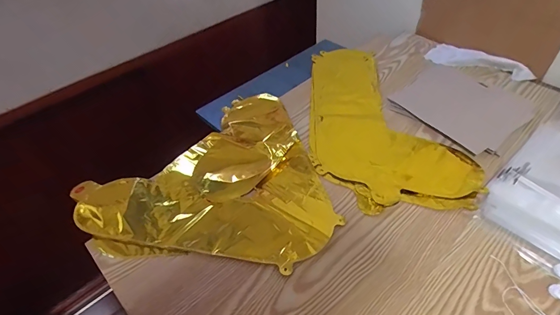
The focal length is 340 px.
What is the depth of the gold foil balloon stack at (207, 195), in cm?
54.3
